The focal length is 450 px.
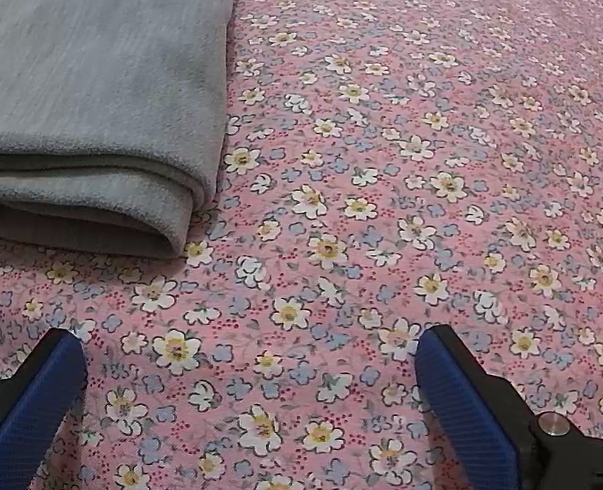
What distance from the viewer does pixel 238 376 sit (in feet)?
0.348

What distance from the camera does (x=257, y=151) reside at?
14.6cm

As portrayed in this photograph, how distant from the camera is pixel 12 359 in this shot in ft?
0.337

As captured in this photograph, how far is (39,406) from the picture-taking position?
7.5 cm

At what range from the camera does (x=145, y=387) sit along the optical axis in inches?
4.07

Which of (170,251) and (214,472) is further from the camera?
(170,251)

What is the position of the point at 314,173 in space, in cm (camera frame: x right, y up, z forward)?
(0.4, 2.2, 14.2)

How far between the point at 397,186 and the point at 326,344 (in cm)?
5.7

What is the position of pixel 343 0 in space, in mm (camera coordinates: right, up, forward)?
(25, 123, 207)

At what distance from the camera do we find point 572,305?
11.9 cm

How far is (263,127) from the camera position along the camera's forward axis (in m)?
0.153

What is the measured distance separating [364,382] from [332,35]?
0.150m

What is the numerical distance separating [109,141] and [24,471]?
0.075 metres

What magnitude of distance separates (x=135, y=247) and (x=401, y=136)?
9.7cm

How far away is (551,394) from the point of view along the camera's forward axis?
0.104 metres

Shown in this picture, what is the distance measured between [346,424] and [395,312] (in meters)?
0.032

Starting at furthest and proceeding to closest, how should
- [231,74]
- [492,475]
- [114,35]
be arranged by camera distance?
[231,74] > [114,35] > [492,475]

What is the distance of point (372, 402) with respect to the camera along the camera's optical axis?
0.341 ft

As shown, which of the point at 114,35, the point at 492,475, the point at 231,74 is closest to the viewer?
the point at 492,475

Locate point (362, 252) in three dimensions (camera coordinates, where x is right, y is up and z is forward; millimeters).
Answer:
(17, -2, 127)

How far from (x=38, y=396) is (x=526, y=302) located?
124mm

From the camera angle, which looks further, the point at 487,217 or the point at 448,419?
the point at 487,217

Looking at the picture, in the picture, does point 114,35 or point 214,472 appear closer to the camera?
point 214,472
